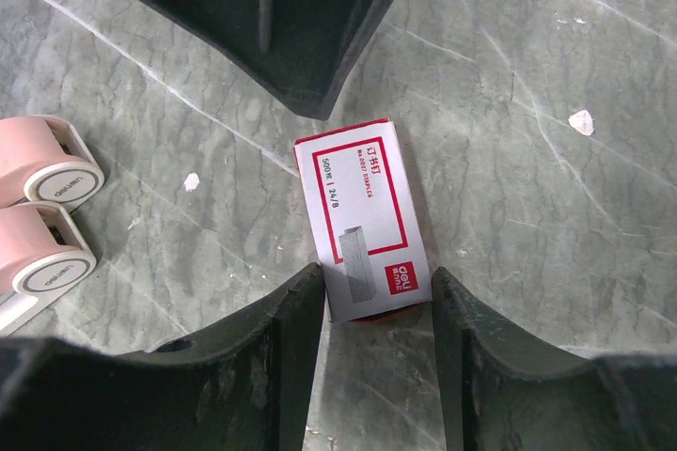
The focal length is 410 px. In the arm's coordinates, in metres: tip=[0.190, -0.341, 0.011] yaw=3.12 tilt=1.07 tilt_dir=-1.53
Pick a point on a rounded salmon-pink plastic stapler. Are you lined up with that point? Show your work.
Rounded salmon-pink plastic stapler: pixel (48, 169)
Spot straight below the gripper: (378, 275)
Offset right in the picture ~ -0.120 m
Offset up in the picture ~ 0.037 m
Picture right, in the arm's axes = (cos(yaw), sin(yaw)) = (cos(3.12), sin(3.12)) = (-1.000, 0.022)
Picture up, in the arm's axes = (-sin(yaw), cos(yaw)) = (-0.022, -1.000)
Move = offset right * picture right + offset up * picture up = -0.120 * (-1.000, 0.022) + 0.037 * (-0.022, -1.000) = (0.119, -0.040) m
Goal = tip + move = (0.190, -0.341) + (0.119, -0.040) = (0.309, -0.381) m
Length of the move = sqrt(0.119**2 + (-0.040)**2) = 0.126 m
Lined up (within 0.02 m)? 0.126 >= 0.02, so no
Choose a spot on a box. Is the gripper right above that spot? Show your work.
Box: pixel (361, 210)
Spot straight below the gripper: (378, 275)
Offset right in the picture ~ -0.005 m
Offset up in the picture ~ 0.023 m
Picture right, in the arm's axes = (cos(yaw), sin(yaw)) = (cos(3.12), sin(3.12)) = (-1.000, 0.022)
Picture up, in the arm's axes = (-sin(yaw), cos(yaw)) = (-0.022, -1.000)
Move = offset right * picture right + offset up * picture up = -0.005 * (-1.000, 0.022) + 0.023 * (-0.022, -1.000) = (0.004, -0.023) m
Goal = tip + move = (0.190, -0.341) + (0.004, -0.023) = (0.194, -0.364) m
Length of the move = sqrt(0.004**2 + (-0.023)**2) = 0.023 m
Lined up (within 0.02 m)? 0.023 >= 0.02, so no
